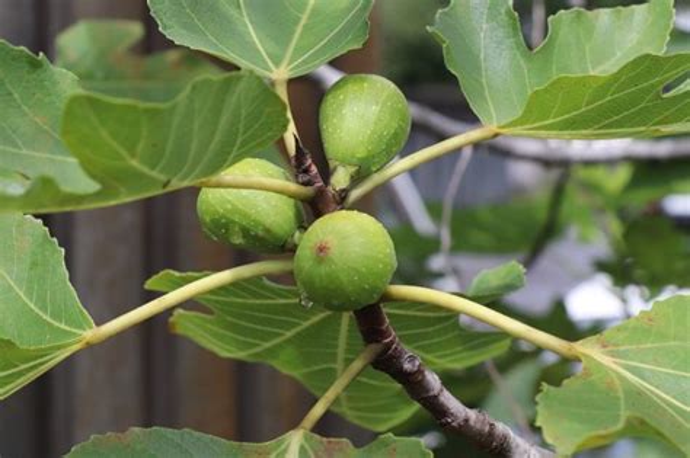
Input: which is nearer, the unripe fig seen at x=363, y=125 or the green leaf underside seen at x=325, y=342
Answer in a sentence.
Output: The unripe fig is closest.
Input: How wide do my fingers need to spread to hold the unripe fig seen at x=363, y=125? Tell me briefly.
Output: roughly 0.036 m
